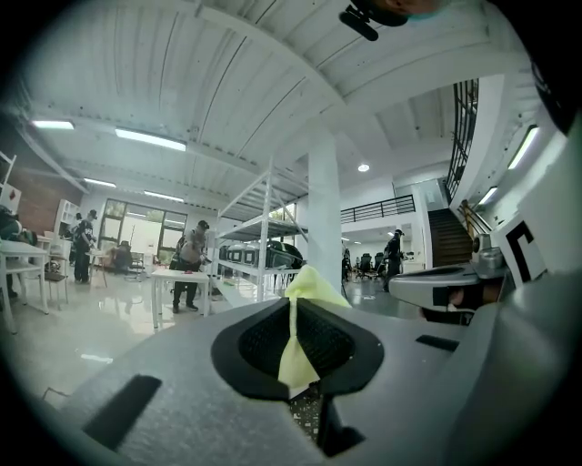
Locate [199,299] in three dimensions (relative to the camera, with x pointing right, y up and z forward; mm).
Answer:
(-2011, -1547, 2537)

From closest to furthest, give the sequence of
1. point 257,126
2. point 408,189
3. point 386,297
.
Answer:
1. point 257,126
2. point 386,297
3. point 408,189

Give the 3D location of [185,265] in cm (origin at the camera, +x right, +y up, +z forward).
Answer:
(-193.7, -64.4, 213.1)

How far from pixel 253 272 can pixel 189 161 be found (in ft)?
9.603

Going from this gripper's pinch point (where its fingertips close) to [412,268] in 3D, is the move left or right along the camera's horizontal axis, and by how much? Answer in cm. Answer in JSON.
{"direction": "right", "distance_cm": 272.6}

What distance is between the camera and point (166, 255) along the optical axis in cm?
388.3

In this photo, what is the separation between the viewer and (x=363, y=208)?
635.5 centimetres

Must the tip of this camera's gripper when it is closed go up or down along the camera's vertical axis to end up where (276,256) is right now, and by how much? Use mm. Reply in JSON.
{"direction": "down", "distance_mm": 164}

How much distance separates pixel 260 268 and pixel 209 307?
2089 mm

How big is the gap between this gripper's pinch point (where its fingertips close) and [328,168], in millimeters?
1463

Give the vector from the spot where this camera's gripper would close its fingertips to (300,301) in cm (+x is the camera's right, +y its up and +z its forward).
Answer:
(0.0, -0.3, -0.9)

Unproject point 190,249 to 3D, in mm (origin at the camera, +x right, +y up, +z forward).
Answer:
(-1817, -354, 2174)

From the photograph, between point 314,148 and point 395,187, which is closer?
point 314,148

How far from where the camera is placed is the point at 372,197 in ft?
19.543

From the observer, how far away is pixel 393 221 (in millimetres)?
5178

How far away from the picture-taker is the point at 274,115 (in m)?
1.524

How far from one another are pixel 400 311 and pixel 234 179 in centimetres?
443.9

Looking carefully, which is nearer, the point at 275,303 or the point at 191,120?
the point at 275,303

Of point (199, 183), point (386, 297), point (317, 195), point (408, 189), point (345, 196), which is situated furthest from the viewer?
point (345, 196)

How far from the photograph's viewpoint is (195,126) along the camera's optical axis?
1565 millimetres

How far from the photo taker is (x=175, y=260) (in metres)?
2.062

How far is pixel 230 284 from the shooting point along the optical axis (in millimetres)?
2030

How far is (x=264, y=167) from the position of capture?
2650mm

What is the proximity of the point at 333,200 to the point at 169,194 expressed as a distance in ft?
14.255

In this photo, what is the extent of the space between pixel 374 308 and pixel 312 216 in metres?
2.232

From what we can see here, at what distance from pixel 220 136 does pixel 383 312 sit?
4025mm
